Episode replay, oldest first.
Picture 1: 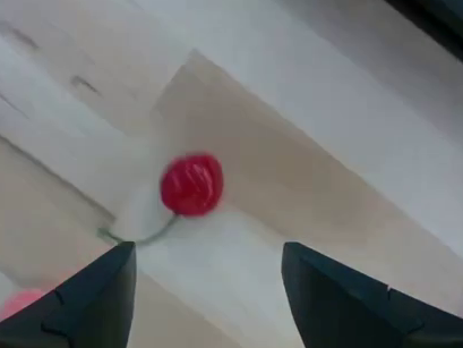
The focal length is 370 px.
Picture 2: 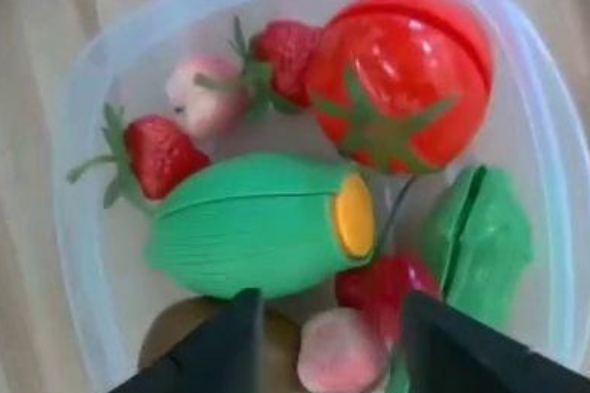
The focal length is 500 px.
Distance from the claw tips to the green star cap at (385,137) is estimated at 55 mm.
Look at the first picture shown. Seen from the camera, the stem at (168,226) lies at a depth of 159 mm.
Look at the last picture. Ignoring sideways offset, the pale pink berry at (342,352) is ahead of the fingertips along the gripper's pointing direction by 37 mm.
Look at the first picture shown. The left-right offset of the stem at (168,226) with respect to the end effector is 18 mm left.
